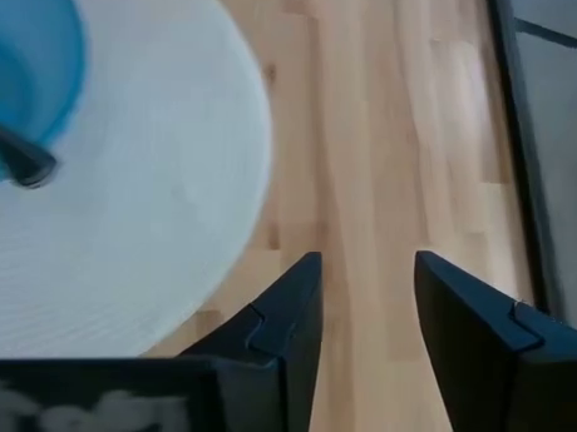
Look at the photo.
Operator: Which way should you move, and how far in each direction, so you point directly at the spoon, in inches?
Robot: 6.3 in left, 0.3 in up
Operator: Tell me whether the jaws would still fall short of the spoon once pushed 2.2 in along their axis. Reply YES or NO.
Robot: YES
